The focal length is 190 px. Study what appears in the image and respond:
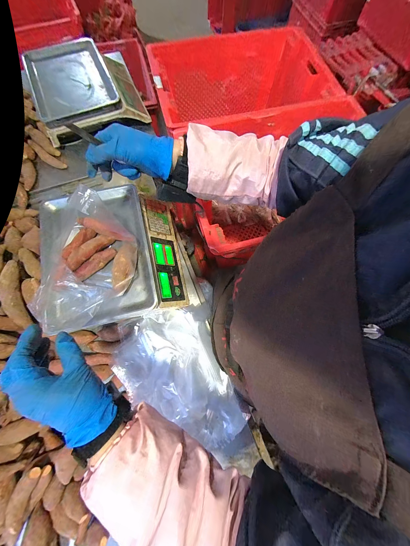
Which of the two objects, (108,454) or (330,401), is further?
(108,454)

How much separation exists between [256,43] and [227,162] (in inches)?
32.99

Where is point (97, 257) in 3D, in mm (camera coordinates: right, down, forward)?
(-240, -35, 418)

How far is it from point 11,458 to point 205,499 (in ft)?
1.42

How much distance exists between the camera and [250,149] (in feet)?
0.94

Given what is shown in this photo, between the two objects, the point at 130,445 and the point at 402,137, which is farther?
the point at 130,445

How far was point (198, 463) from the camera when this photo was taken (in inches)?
8.53

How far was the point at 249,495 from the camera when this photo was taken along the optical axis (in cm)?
20.5

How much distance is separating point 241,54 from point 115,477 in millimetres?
1208

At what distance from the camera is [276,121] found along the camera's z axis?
0.62 m

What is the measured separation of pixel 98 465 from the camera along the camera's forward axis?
7.44 inches

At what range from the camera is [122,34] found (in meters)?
1.28

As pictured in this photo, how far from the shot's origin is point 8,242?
20.41 inches

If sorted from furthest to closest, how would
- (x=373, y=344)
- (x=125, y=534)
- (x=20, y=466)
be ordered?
1. (x=20, y=466)
2. (x=125, y=534)
3. (x=373, y=344)

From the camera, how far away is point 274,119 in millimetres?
612

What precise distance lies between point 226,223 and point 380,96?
1258mm

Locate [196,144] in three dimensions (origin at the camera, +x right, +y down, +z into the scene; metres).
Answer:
(-0.012, -0.189, 0.274)

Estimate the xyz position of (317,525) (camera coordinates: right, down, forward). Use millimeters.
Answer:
(77, 172, 128)

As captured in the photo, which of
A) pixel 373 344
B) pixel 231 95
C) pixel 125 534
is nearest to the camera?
pixel 373 344

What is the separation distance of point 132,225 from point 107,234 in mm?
59

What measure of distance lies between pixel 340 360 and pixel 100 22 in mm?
2158

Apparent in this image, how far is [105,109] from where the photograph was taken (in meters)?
0.57

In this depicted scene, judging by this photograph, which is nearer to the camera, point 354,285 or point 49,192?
point 354,285
